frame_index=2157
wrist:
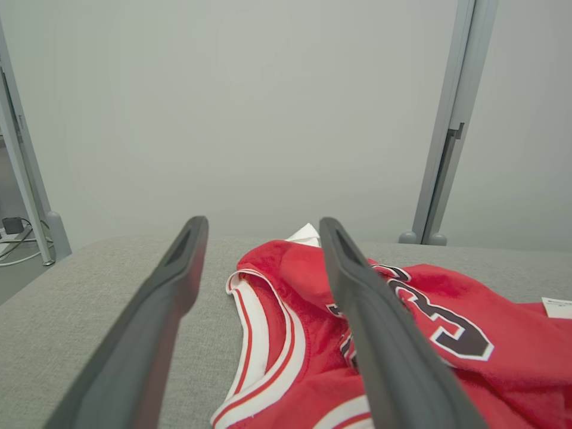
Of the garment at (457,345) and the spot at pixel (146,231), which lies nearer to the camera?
garment at (457,345)
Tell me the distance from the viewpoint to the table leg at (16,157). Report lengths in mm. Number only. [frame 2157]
799
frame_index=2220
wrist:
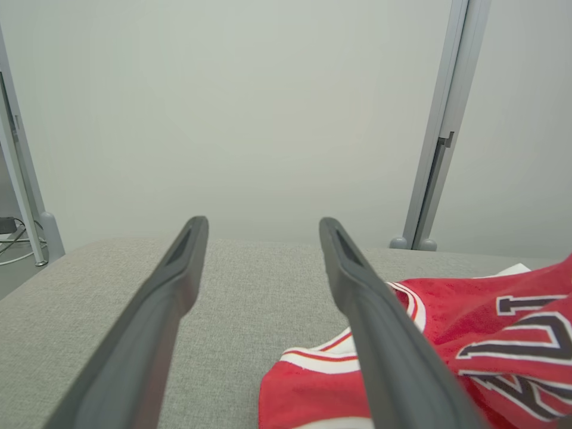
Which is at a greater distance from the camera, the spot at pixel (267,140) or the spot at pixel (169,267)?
spot at pixel (267,140)
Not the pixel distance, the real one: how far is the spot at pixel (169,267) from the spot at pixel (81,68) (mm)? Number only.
762
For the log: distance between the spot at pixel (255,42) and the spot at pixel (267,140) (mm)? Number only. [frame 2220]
199
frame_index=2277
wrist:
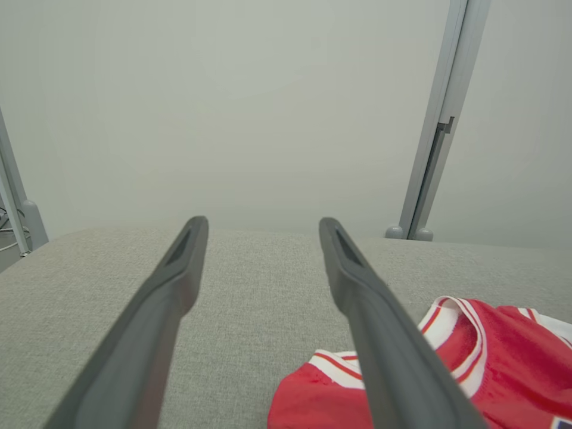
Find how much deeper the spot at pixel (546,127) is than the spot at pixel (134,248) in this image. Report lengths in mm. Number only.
224
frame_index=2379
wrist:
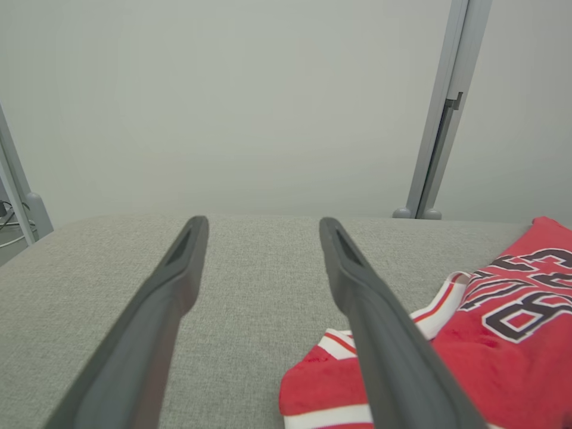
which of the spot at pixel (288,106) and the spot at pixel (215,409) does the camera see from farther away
spot at pixel (288,106)
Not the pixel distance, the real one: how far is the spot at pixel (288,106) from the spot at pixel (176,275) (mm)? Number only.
576
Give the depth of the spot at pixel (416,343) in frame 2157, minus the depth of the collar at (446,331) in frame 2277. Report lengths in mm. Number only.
-189
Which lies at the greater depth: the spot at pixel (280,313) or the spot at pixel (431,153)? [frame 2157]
spot at pixel (431,153)
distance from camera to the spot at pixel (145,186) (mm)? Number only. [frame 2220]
721
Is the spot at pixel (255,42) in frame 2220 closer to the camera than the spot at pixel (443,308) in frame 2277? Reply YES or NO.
NO
